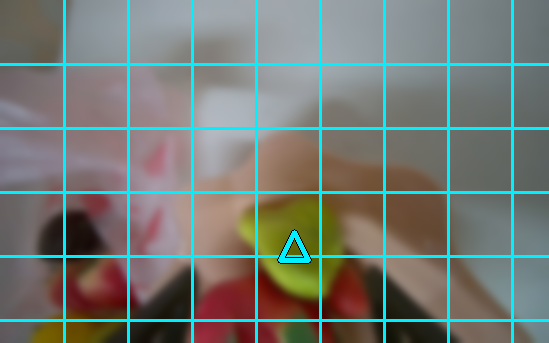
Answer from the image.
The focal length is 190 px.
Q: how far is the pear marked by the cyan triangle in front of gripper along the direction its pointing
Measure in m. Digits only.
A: 0.029
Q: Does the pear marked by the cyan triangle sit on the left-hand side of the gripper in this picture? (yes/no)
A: no
